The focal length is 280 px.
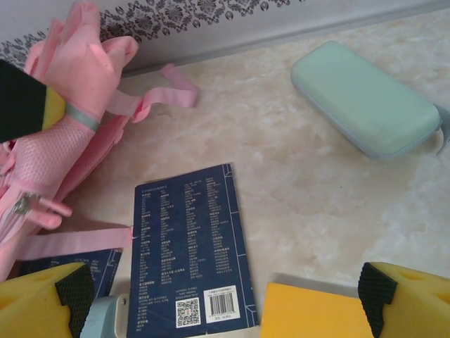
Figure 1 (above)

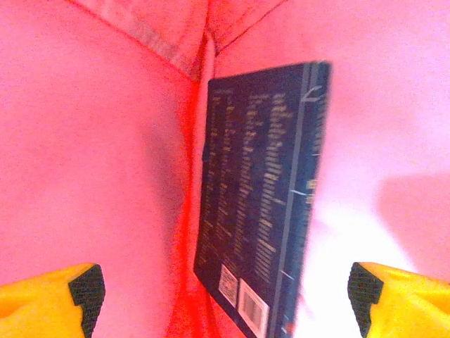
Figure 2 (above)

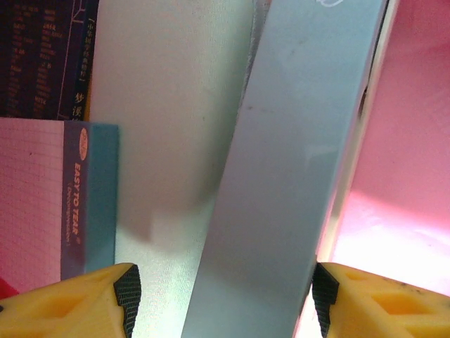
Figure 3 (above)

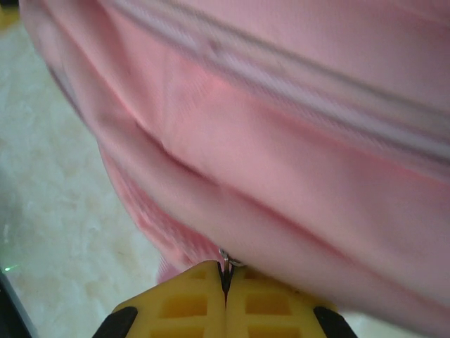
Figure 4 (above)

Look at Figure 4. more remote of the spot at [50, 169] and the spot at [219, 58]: spot at [50, 169]
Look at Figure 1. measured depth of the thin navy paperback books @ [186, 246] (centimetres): 30.8
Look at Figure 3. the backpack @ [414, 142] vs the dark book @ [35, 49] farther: dark book
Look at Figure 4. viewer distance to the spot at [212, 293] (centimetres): 6.9
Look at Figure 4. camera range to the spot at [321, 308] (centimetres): 6.2
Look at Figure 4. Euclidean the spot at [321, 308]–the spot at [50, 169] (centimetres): 22.2
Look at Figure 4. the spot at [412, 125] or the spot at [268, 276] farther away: spot at [412, 125]
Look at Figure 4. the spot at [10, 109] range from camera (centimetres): 23.4
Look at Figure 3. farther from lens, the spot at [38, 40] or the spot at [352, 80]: spot at [38, 40]
